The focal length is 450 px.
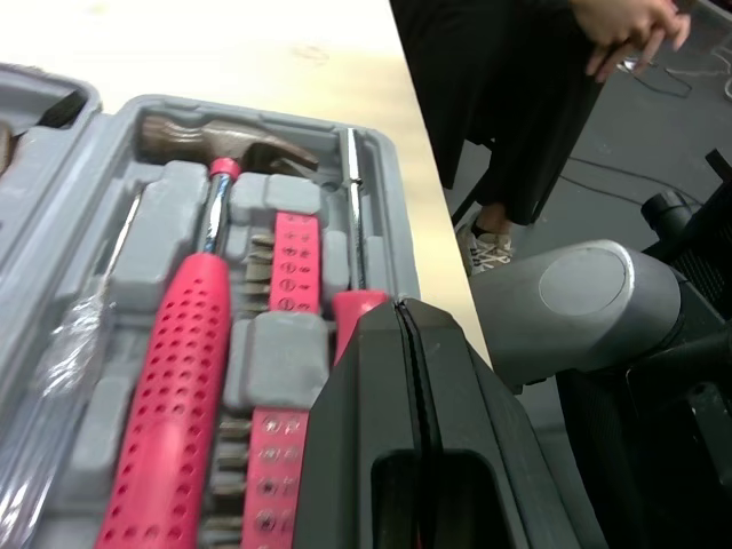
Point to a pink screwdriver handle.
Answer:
[353,307]

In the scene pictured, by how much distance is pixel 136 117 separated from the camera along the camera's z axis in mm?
194

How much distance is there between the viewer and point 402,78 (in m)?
0.313

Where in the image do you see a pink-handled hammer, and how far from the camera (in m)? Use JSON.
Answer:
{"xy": [173, 378], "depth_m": 0.124}

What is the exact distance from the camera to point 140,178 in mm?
182

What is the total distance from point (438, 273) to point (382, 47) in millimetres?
225

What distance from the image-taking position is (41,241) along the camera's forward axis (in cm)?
14.6

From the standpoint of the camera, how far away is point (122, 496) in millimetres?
107

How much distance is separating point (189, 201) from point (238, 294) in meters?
0.045

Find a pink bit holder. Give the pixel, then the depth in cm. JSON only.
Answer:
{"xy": [292, 297], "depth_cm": 15.0}

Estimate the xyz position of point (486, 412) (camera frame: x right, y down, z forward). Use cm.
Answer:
(1.8, 1.9, 6.2)

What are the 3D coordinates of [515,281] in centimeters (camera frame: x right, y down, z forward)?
(11.5, 0.4, 33.0)

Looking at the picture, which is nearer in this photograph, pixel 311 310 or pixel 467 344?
pixel 467 344

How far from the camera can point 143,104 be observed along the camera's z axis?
0.199 meters

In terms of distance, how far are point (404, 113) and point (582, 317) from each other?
17.1 cm

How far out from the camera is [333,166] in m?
0.213

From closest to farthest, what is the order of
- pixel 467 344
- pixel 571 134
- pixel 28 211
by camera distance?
pixel 467 344
pixel 28 211
pixel 571 134

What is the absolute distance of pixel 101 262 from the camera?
0.150 metres

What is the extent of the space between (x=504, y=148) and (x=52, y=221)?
32.23 inches

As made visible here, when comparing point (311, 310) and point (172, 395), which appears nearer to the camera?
point (172, 395)
